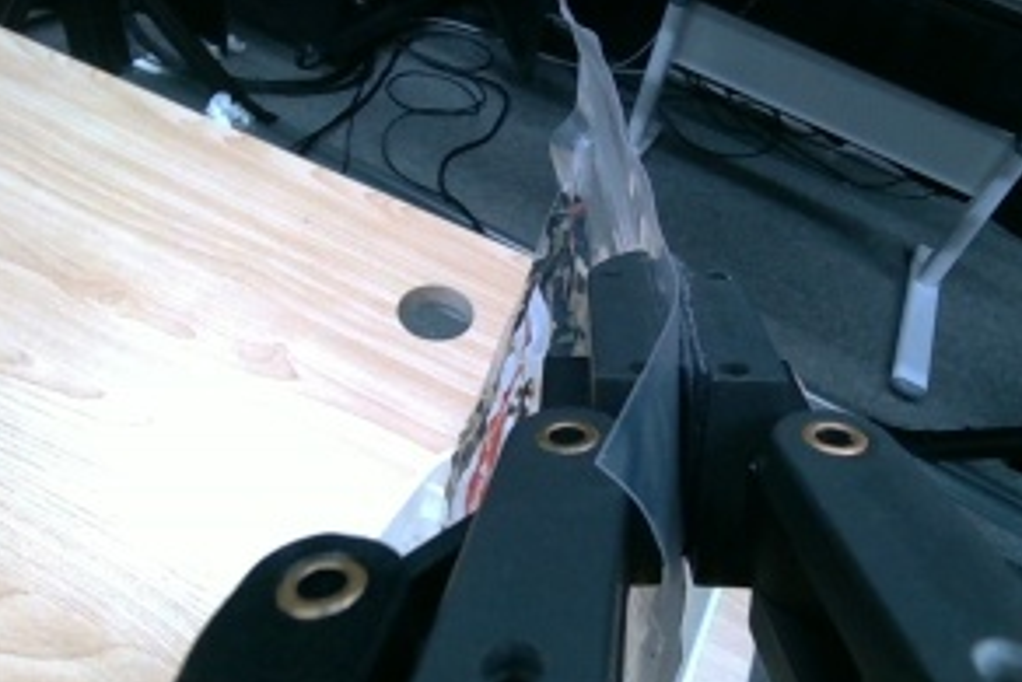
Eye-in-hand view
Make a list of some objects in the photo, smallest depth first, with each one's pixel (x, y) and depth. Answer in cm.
black cable: [348, 75]; 172.2 cm
black cable: [474, 89]; 180.1 cm
black cable: [813, 148]; 196.2 cm

